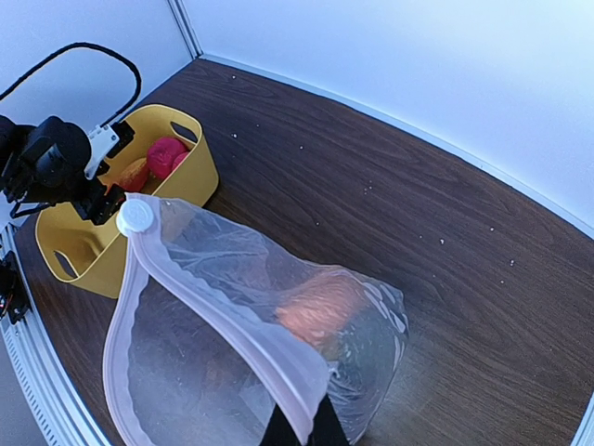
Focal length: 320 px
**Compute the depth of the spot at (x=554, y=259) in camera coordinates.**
Close to 0.37 m.

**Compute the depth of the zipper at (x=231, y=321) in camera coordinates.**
Close to 0.07 m.

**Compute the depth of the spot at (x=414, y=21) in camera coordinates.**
Close to 0.38 m.

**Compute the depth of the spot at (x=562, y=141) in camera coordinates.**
Close to 0.34 m.

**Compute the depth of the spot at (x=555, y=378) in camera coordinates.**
Close to 0.29 m.

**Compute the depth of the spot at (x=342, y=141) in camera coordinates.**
Close to 0.53 m.

